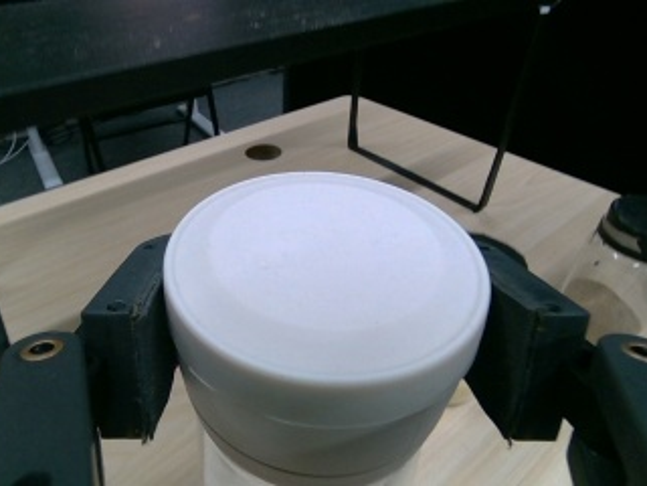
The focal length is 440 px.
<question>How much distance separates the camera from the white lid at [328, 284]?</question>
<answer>63mm</answer>
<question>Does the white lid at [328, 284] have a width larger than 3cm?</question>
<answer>yes</answer>
